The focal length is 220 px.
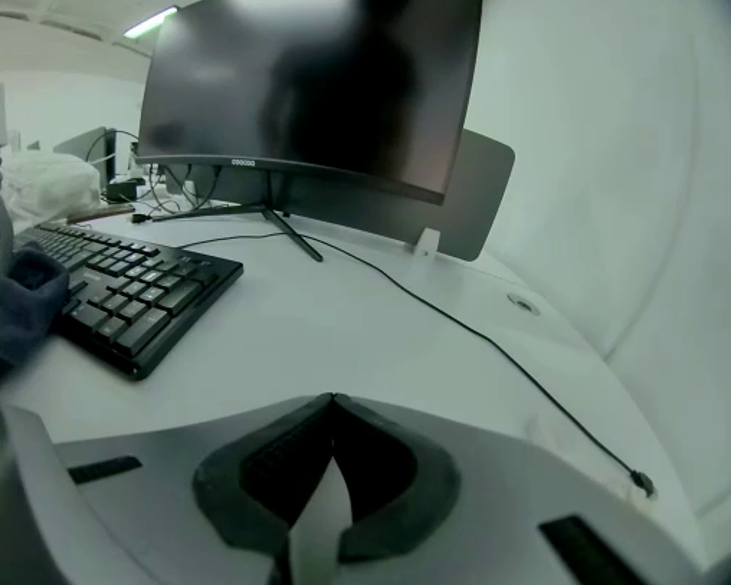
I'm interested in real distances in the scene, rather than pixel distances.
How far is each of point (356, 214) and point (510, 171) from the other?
311 millimetres

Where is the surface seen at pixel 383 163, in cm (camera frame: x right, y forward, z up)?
(2.9, 27.4, 17.8)

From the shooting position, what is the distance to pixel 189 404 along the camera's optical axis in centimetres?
8.1

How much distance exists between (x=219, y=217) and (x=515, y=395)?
0.496 metres

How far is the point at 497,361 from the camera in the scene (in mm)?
189

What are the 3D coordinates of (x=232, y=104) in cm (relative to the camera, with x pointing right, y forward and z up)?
(-20.2, 23.7, 30.3)

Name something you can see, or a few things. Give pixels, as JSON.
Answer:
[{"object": "thin black cable", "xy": [495, 348]}, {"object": "dark curved monitor", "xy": [307, 75]}]

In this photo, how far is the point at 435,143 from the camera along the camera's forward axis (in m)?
0.259

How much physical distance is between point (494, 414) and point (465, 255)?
14.23 inches

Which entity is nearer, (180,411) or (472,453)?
(180,411)

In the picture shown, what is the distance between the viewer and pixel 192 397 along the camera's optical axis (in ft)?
0.278

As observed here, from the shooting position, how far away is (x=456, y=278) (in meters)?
0.376

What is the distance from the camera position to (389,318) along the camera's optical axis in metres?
0.206

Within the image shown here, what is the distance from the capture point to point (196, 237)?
24.7cm

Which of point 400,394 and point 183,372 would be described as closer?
point 183,372

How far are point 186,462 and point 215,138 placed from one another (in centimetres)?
42.5

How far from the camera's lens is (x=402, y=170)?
27.7cm

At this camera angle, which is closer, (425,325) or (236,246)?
(425,325)
